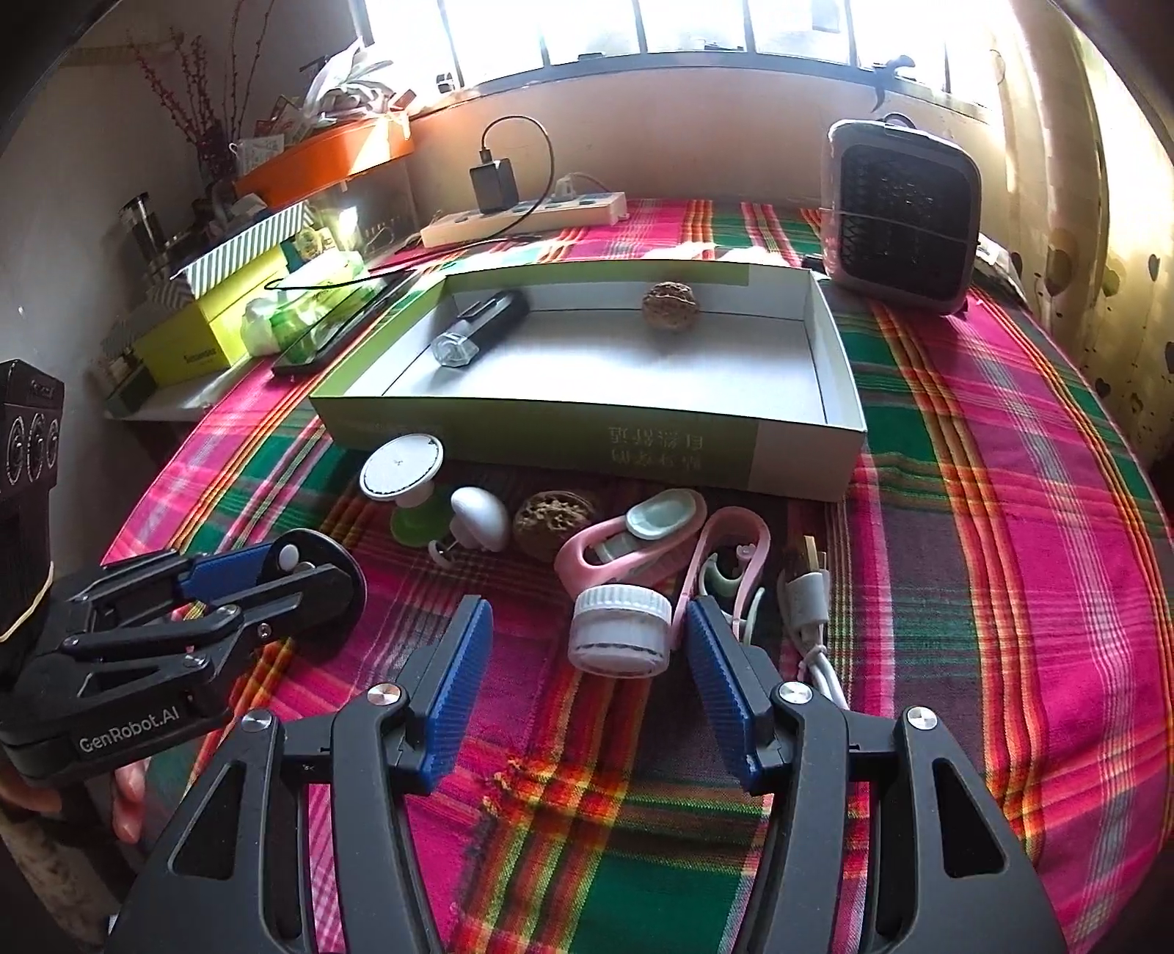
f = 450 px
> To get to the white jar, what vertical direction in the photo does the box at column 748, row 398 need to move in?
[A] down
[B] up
A
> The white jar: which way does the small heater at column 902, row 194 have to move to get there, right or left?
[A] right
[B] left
B
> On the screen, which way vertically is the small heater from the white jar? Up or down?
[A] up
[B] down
A
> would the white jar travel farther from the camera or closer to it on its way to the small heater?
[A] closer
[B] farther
B
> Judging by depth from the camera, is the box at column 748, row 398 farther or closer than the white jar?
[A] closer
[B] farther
B
